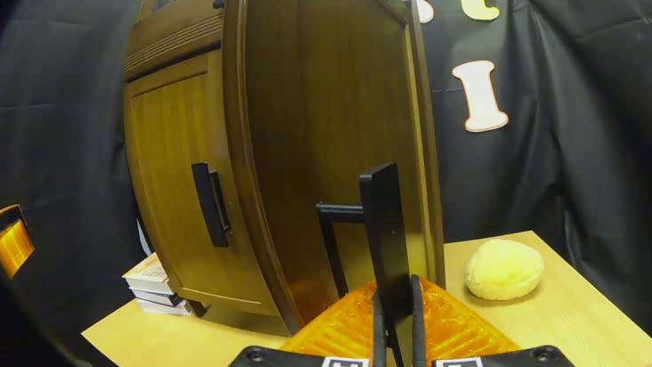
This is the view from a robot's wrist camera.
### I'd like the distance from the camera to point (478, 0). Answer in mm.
878

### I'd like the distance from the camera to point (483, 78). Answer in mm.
918

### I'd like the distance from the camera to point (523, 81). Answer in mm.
864

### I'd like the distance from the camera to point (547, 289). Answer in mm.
436

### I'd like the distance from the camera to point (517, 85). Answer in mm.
878

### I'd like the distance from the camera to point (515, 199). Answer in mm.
961

